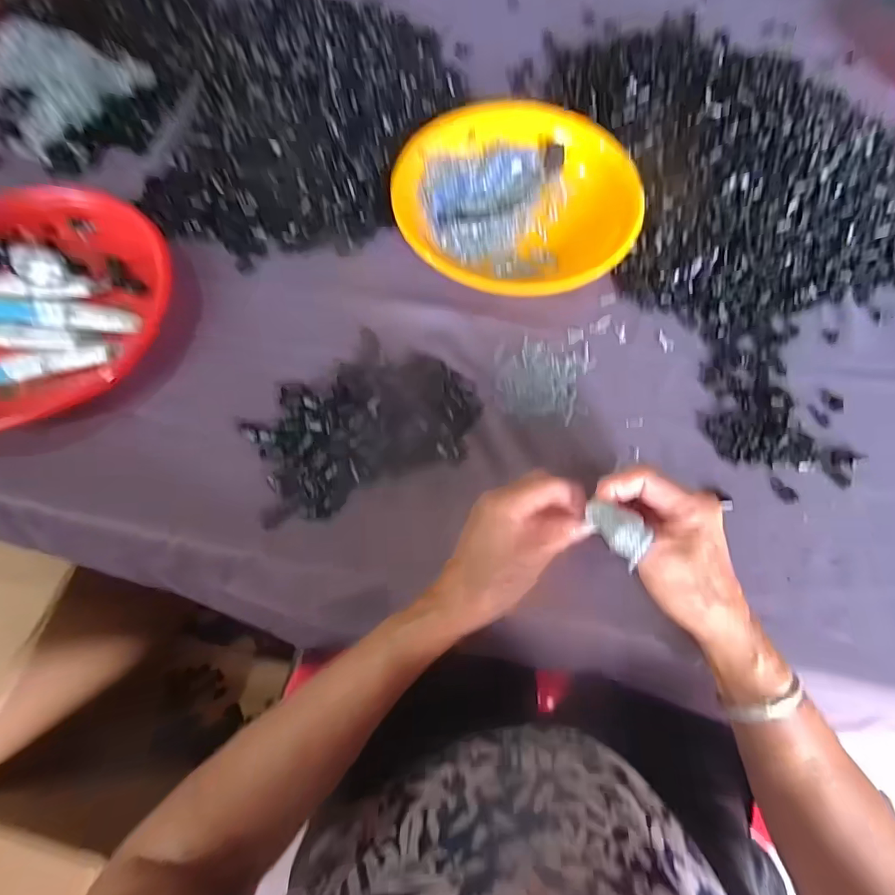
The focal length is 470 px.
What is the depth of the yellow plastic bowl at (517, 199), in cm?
49.0
